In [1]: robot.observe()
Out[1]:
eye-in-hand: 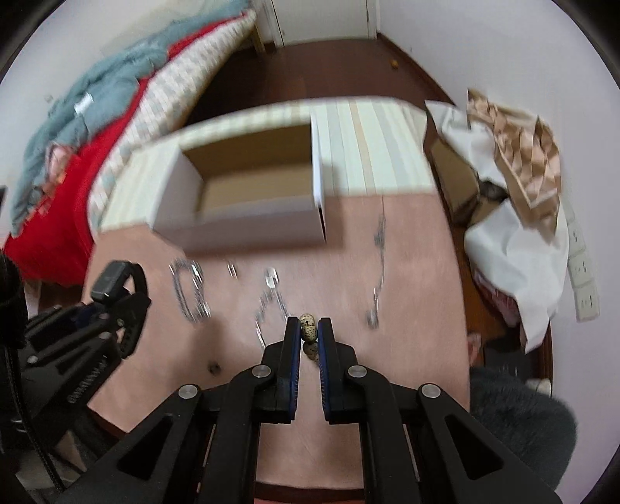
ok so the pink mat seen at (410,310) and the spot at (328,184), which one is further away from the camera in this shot The spot at (328,184).
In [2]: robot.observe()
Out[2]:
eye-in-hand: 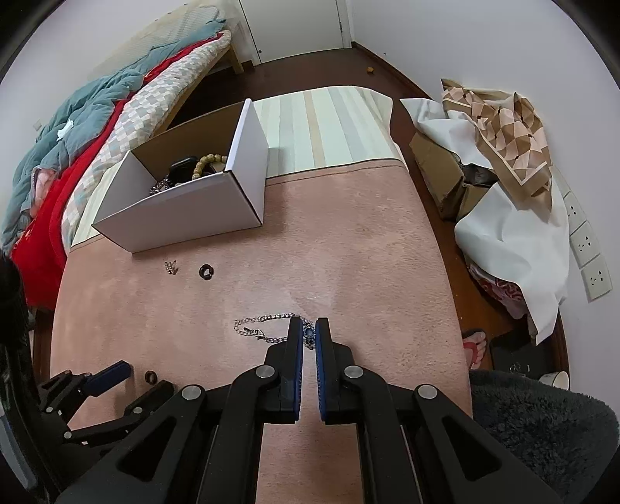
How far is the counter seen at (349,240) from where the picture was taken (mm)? 192 millimeters.
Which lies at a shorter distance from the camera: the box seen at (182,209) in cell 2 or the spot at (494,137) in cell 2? The box seen at (182,209) in cell 2.
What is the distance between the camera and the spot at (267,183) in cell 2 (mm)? 235 millimeters.
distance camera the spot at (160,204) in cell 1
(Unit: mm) 228 millimeters.
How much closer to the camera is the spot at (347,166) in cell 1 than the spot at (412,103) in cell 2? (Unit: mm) 381 millimeters.
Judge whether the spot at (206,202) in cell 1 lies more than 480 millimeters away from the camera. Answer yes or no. No.
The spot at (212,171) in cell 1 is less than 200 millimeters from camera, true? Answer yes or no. No.
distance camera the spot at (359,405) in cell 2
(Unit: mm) 63 millimeters.
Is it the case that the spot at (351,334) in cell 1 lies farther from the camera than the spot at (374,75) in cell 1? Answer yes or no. No.
